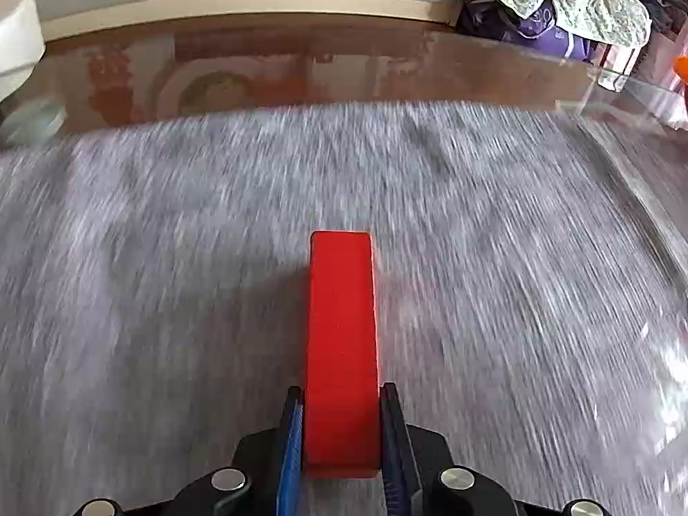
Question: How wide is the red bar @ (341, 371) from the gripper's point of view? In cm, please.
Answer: It measures about 2.0 centimeters.

